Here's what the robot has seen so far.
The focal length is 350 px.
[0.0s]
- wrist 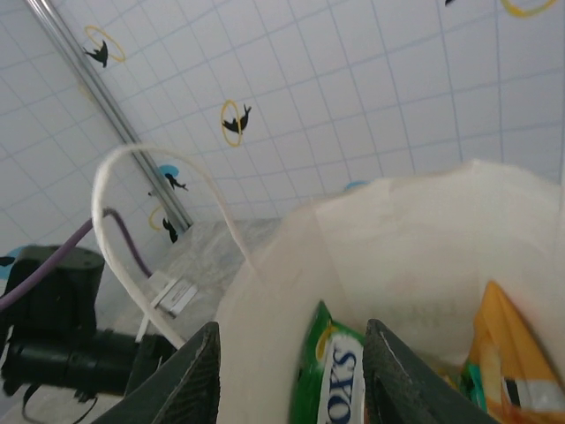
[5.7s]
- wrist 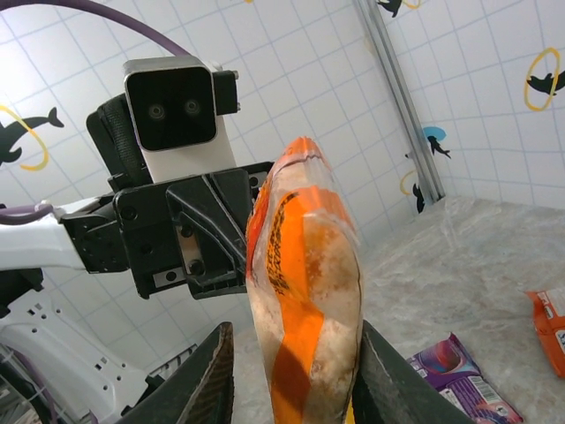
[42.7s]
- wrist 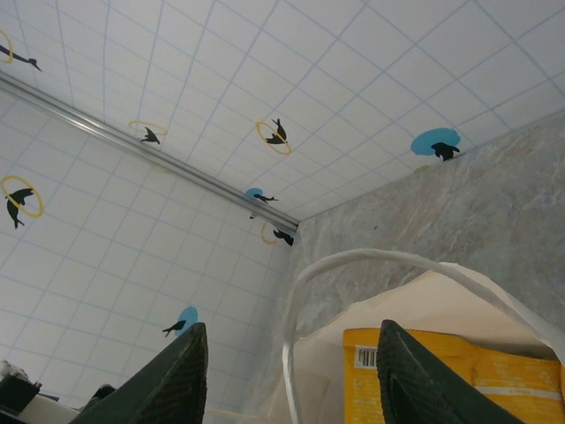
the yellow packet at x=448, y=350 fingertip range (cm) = 17.3
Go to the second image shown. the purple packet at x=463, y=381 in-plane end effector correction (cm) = right: 20.3 and down: 27.8
